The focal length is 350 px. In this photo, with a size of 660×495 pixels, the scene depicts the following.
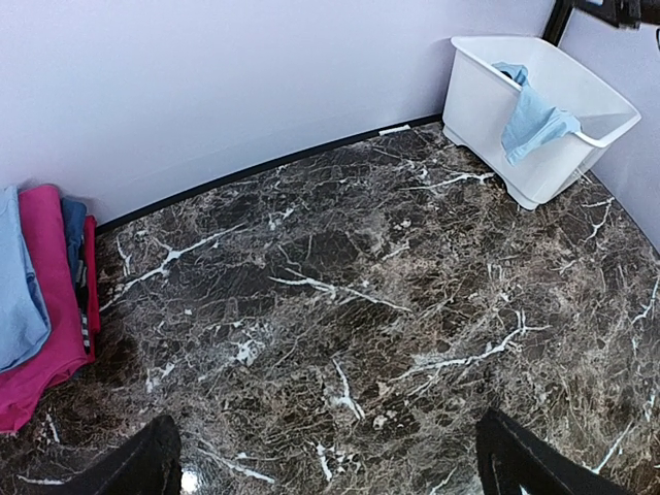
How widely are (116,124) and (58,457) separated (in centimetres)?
40.8

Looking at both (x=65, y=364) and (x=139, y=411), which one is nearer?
(x=65, y=364)

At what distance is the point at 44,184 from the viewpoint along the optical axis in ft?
1.209

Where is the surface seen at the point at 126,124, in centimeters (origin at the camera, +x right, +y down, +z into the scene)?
(-24.3, -15.5, 37.8)

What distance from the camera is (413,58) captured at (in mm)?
497

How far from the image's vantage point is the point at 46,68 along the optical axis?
269 millimetres

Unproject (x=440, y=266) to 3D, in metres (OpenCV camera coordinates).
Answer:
(0.151, 0.023, 0.431)

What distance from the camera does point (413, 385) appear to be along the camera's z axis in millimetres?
351

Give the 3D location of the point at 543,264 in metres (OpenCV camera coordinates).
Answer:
(0.317, 0.023, 0.436)

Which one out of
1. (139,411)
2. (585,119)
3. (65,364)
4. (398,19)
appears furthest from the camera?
(585,119)

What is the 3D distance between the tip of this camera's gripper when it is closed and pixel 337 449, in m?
0.266

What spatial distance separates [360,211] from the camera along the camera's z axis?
47.4 cm

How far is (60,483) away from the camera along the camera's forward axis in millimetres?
262

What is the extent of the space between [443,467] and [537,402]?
139mm

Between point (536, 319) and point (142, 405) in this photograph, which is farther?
point (536, 319)

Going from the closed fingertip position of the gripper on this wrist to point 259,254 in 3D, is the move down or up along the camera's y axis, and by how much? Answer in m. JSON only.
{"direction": "up", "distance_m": 0.047}

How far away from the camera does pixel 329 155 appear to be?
1.749 ft

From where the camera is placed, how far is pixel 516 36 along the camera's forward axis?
0.535 meters

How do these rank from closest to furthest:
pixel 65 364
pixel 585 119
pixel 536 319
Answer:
pixel 65 364
pixel 536 319
pixel 585 119

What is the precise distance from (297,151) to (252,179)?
0.100 m

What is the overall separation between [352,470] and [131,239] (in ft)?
1.303

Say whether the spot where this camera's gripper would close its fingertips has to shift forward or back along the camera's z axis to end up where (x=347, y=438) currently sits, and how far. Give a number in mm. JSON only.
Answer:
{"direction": "forward", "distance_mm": 228}

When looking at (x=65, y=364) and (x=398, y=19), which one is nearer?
(x=65, y=364)

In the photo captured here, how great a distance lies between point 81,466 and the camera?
0.914 ft

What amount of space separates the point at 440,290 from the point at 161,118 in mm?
411

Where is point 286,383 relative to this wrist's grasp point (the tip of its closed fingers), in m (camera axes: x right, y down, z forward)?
(-0.039, 0.086, 0.258)

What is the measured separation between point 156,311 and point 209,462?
0.607ft
